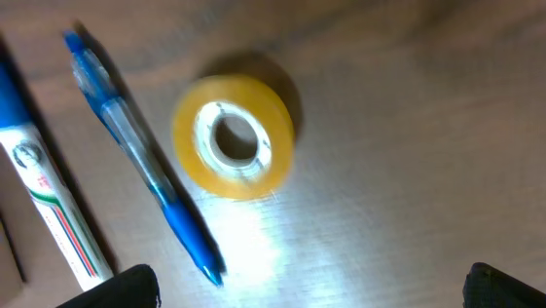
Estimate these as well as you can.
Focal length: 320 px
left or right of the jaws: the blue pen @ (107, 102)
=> Left.
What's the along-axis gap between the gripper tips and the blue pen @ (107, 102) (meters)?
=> ~0.073 meters.
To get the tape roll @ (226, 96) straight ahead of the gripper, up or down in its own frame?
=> Up.
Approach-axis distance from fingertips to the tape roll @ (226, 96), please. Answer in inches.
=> ~2.5 inches.
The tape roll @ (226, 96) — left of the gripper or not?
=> Yes.
